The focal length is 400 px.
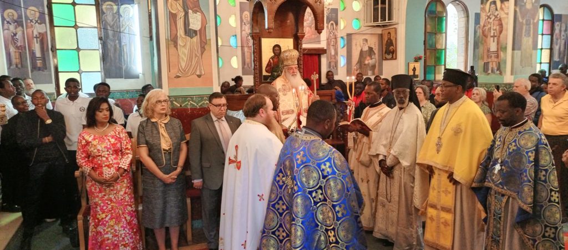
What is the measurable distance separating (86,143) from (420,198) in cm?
333

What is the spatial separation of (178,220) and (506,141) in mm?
3085

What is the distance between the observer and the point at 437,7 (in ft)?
49.9

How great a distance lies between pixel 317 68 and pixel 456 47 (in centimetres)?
653

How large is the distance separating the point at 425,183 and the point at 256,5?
398cm

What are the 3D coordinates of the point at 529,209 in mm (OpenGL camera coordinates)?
(1726, -591, -2846)

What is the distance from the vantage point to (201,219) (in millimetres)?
5082

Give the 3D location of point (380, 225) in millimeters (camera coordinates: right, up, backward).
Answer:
(1100, -1144, -4598)

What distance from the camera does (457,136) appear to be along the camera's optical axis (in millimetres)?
3529

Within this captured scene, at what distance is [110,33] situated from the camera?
36.9ft

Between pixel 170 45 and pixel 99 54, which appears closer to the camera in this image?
pixel 170 45

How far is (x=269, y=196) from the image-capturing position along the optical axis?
292 cm

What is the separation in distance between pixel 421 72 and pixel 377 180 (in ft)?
35.7

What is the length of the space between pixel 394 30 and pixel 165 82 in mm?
9267

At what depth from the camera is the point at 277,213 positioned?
2771mm

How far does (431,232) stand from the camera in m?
3.83

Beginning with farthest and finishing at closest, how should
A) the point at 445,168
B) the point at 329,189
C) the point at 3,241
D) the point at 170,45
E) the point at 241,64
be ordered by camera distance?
the point at 241,64 → the point at 170,45 → the point at 3,241 → the point at 445,168 → the point at 329,189

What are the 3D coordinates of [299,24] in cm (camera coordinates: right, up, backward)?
(27, 172, -696)

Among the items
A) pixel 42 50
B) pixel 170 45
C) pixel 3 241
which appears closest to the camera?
pixel 3 241

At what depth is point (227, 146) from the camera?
4223 millimetres

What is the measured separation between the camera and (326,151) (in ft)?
8.51

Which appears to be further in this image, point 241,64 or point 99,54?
point 241,64

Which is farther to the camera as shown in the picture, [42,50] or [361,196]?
[42,50]
